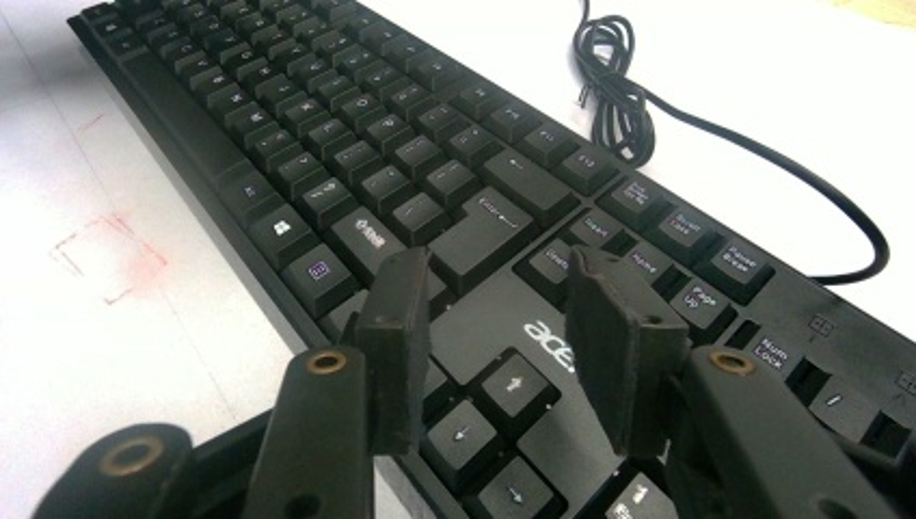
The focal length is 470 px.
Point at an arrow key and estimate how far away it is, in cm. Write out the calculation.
Position in the image: (465, 424)
Edges: (435, 469), (487, 420)
Span in the image = √((487 − 435)² + (469 − 420)²) = 71 px
True span ≈ 1.7 cm
Distance from the camera = focal length × true span / span in the image = 470 × 1.7 / 71 = 11.3 cm
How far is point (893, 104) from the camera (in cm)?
23.3
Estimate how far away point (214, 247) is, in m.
0.180
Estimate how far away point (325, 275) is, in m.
0.147
